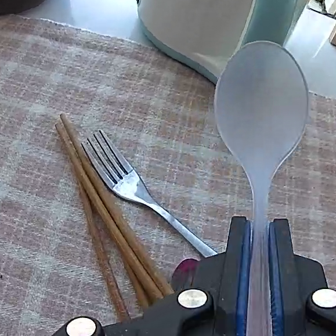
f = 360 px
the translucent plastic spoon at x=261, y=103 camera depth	130 mm.
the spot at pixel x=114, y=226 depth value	235 mm.
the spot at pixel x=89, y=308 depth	213 mm.
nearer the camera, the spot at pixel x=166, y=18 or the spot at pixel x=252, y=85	The spot at pixel x=252, y=85.
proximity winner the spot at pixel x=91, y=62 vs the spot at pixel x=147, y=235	The spot at pixel x=147, y=235.
